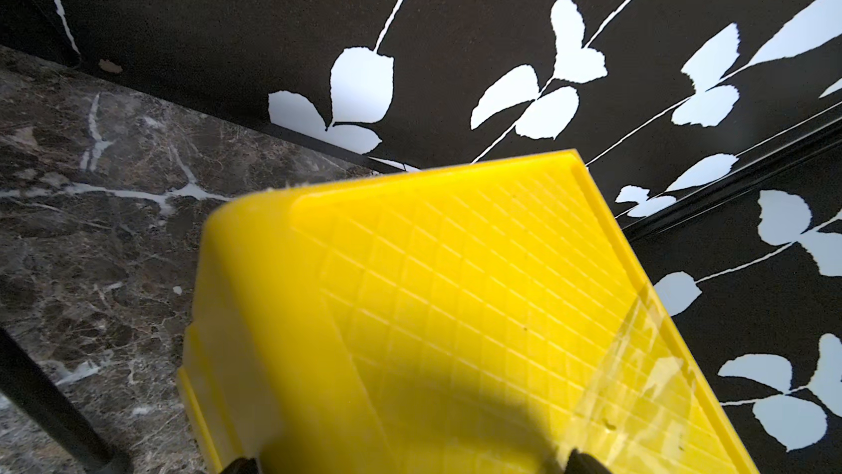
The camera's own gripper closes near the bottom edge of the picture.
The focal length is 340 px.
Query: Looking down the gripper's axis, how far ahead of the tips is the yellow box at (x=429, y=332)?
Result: 13 mm more.
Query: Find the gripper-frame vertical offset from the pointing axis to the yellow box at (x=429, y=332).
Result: Move 35 mm up.
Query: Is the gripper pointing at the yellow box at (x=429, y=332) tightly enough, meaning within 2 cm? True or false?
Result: false
